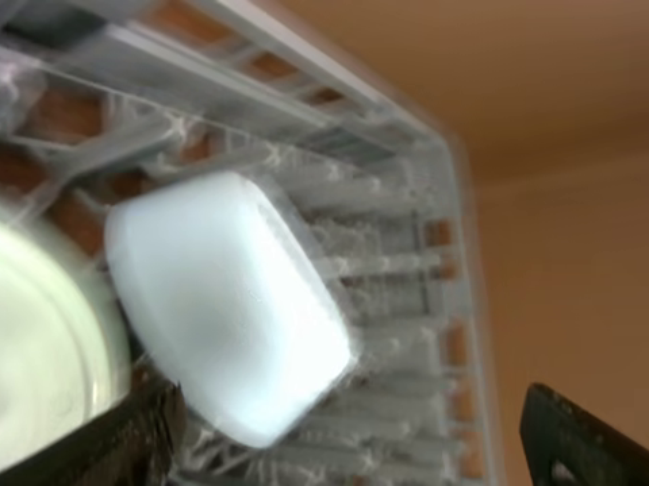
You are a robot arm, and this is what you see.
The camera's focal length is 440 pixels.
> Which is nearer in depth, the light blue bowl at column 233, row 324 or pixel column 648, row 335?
The light blue bowl at column 233, row 324
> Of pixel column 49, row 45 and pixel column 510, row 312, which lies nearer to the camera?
Pixel column 49, row 45
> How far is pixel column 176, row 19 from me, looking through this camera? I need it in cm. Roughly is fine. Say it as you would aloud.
Nineteen centimetres
